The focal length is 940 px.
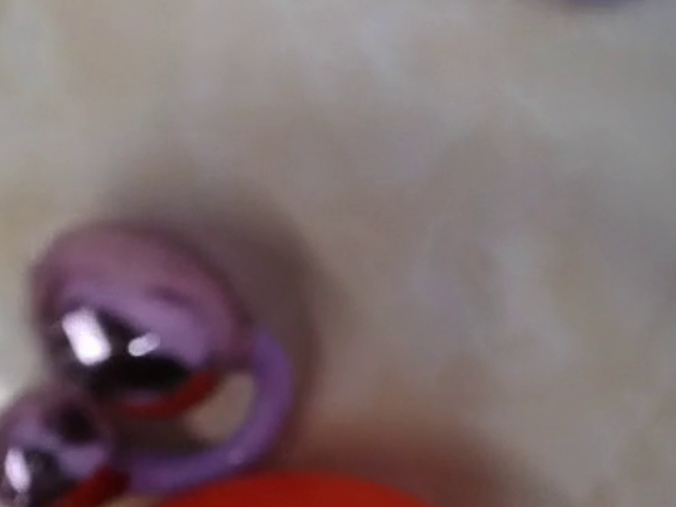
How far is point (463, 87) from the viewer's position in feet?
0.269

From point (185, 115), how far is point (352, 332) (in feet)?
0.082

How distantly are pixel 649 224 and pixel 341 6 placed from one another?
3.4 centimetres

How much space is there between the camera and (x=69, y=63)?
8.0cm

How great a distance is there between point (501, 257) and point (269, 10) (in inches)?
1.19

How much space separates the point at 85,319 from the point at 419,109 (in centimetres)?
3.4

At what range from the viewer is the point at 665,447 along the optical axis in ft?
0.295

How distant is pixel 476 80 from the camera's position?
0.082 meters

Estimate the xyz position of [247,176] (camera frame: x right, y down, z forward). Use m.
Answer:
(-0.008, -0.007, 0.083)

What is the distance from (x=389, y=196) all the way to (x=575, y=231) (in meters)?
0.017

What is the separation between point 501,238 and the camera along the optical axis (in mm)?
85

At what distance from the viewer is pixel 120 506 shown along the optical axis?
89 mm

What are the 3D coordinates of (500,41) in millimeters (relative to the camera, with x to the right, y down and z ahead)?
(14, -19, 81)

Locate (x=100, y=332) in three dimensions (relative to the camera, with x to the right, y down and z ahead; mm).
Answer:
(-18, 6, 69)

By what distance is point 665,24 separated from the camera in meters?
0.081

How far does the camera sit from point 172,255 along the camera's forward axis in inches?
2.86

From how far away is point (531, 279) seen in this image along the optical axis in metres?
0.086
